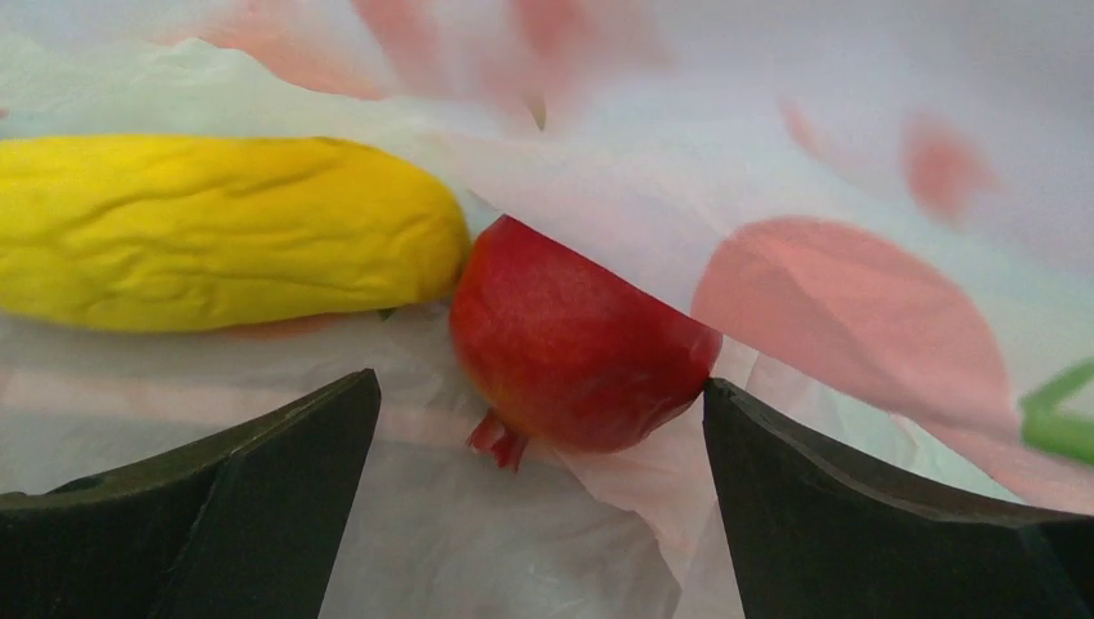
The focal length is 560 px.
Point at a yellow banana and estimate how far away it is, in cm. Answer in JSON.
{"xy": [221, 234], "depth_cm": 13.3}
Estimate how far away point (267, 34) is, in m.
0.187
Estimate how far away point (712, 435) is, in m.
0.130
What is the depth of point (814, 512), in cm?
7.8
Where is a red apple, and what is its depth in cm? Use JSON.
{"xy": [569, 341], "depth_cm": 13.0}
